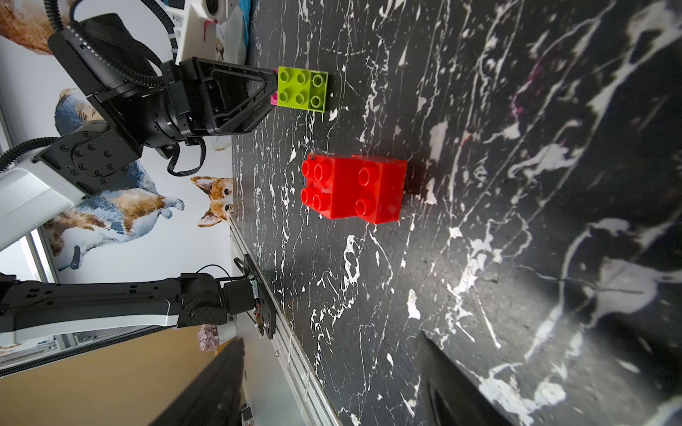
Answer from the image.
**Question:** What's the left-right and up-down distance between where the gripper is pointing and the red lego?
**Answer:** right 1.2 cm, then up 4.2 cm

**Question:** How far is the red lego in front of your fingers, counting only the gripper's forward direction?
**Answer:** roughly 6.4 cm

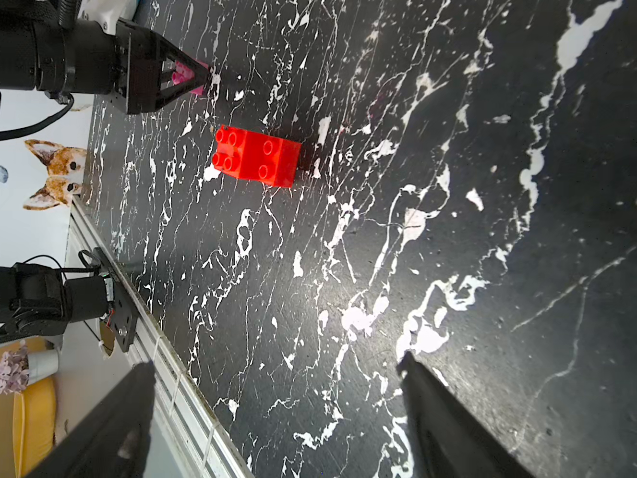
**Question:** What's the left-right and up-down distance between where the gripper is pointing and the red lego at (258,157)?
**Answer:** left 1.7 cm, then up 0.9 cm

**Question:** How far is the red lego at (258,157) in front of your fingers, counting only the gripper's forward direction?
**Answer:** roughly 15.3 cm

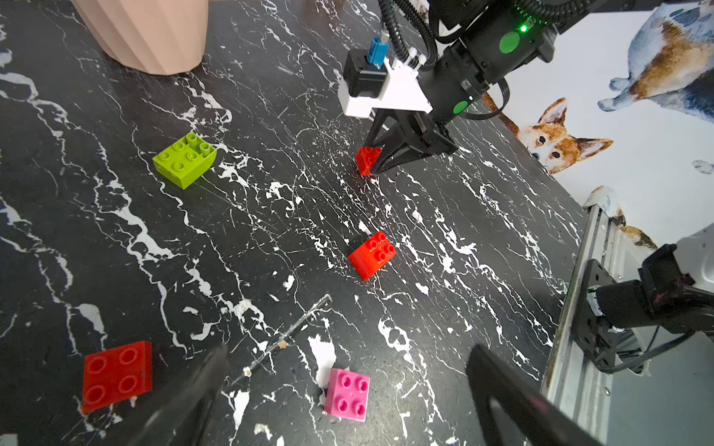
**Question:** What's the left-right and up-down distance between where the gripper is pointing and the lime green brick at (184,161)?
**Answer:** left 16.0 cm, then up 2.4 cm

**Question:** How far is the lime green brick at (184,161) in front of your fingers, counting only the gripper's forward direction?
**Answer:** roughly 18.0 cm

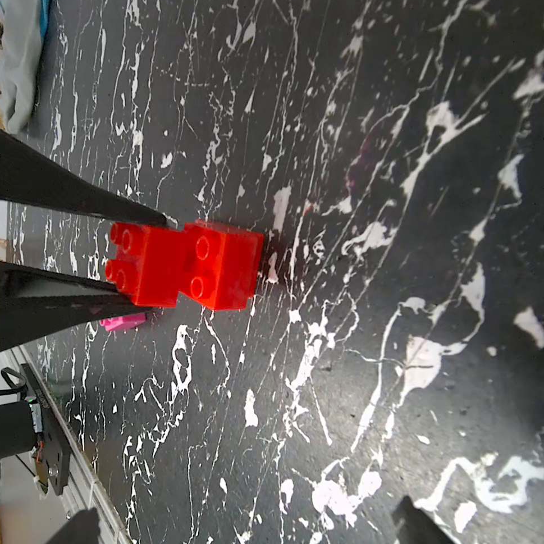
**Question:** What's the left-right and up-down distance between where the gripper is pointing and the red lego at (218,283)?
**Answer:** left 1.5 cm, then up 2.7 cm

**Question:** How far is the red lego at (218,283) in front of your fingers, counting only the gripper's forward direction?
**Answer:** roughly 8.7 cm

